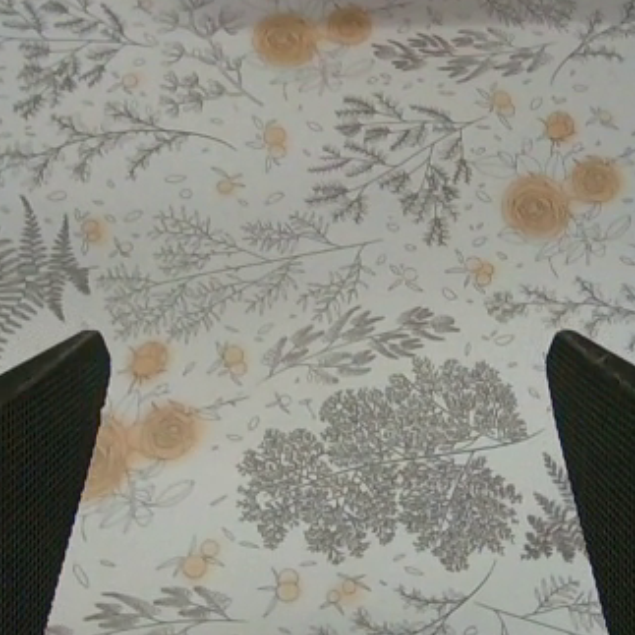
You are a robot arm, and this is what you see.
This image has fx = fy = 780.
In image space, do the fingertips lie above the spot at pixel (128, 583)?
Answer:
Yes.
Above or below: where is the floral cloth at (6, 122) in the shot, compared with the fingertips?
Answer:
The floral cloth at (6, 122) appears above the fingertips in the shot.
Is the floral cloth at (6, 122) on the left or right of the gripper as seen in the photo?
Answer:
For the floral cloth at (6, 122), it's left.
